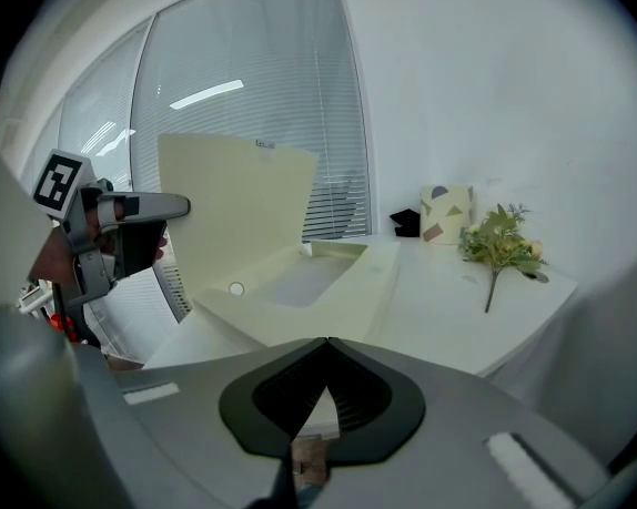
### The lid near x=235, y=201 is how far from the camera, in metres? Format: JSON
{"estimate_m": 0.234}

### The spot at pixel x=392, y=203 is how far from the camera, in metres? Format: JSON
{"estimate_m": 0.622}

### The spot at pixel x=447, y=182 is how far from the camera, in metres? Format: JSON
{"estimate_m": 0.514}

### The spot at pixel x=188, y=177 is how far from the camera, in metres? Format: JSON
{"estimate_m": 0.169}

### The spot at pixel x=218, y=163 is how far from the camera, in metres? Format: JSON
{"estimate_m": 0.193}

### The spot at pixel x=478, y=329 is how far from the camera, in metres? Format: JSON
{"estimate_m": 0.142}

